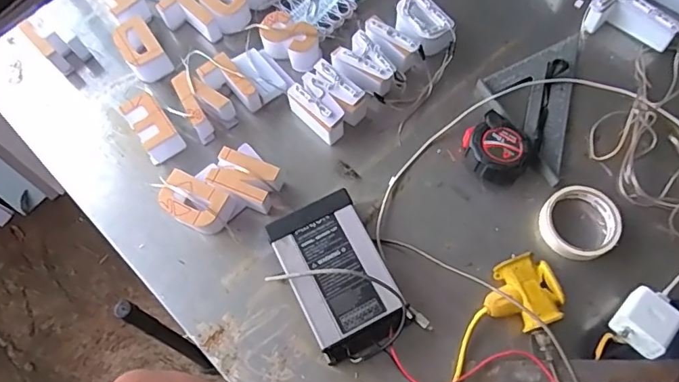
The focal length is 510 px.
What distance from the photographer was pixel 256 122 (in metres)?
0.73

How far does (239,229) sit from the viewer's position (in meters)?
0.66

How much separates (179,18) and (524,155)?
550 mm

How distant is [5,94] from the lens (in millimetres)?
763

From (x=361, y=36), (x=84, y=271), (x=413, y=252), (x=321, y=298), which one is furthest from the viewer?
(x=84, y=271)

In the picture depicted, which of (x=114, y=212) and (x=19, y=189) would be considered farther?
(x=19, y=189)

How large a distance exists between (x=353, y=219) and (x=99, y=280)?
110.1cm

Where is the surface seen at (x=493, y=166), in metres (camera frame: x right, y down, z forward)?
(0.197, -0.031, 0.651)

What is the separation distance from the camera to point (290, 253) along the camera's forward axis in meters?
0.60

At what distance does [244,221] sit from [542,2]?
1.943 feet

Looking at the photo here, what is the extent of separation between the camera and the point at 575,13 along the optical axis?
0.79 metres

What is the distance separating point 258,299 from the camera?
0.63 metres

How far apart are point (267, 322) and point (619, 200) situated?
480 mm

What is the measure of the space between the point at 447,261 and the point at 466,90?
252 mm

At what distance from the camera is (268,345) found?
0.61m

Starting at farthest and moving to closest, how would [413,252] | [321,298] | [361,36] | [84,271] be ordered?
[84,271] → [361,36] → [413,252] → [321,298]

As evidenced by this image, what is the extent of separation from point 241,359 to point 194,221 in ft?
0.57

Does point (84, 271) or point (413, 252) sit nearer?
point (413, 252)

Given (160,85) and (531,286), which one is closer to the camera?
(531,286)

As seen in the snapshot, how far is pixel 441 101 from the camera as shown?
72.4 centimetres

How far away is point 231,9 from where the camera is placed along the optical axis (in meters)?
0.76

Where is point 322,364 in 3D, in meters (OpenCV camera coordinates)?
(-0.020, 0.202, 0.594)

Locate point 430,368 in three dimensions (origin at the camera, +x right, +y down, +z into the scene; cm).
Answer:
(10.5, 20.5, 58.9)
